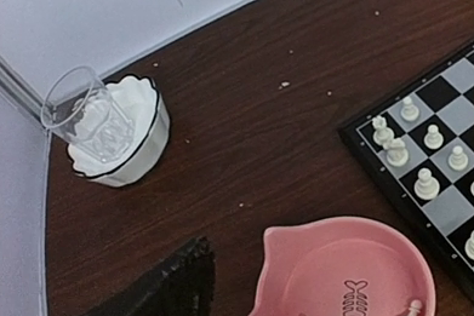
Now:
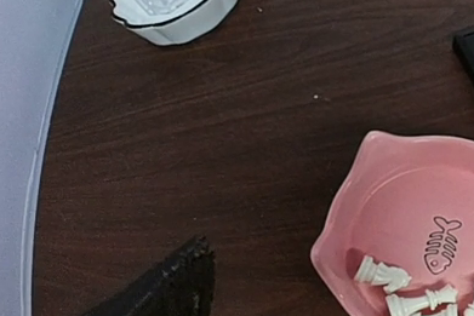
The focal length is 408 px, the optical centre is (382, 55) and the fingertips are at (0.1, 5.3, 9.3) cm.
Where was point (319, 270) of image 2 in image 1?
out of view
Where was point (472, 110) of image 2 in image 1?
[364, 188]
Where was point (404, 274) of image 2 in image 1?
out of view
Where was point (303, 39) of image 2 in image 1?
[224, 159]
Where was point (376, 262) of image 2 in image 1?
out of view
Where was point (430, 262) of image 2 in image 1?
out of view
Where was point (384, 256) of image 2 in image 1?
out of view
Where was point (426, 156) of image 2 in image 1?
[322, 237]
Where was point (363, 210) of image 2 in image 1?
[288, 288]
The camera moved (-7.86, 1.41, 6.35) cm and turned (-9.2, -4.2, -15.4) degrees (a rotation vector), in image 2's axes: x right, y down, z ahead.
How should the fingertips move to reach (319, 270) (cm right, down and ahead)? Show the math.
Same point in image 1: out of view, so can't triangulate
Depth by eye ≈ 18.1 cm
Right of the camera ≈ -3.1 cm
Down from the camera ≈ 10.7 cm
From the fingertips = (right, down, depth) - fingertips = (-3.1, 10.7, 18.1) - (0.1, 5.3, 9.3) = (-3.2, 5.4, 8.8) cm
Between the fingers? no
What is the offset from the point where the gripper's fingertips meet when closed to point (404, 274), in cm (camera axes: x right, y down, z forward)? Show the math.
Same point in image 1: out of view, so can't triangulate
Depth by eye ≈ 21.6 cm
Right of the camera ≈ 1.3 cm
Down from the camera ≈ 12.9 cm
From the fingertips = (right, down, depth) - fingertips = (1.3, 12.9, 21.6) - (0.1, 5.3, 9.3) = (1.2, 7.6, 12.3) cm
Between the fingers? no
